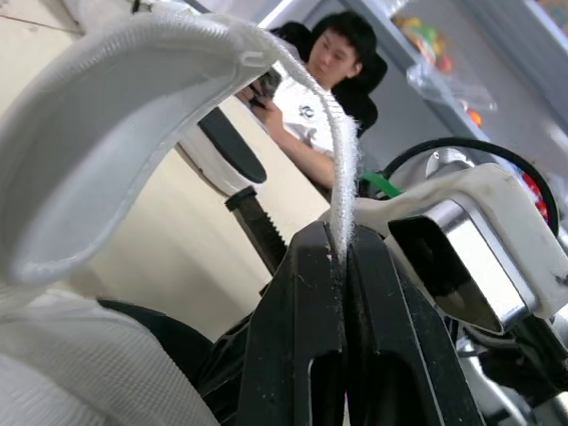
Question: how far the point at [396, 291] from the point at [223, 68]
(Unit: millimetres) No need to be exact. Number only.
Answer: 62

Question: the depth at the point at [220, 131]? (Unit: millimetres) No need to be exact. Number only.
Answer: 358

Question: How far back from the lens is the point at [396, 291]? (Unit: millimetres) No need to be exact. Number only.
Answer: 67

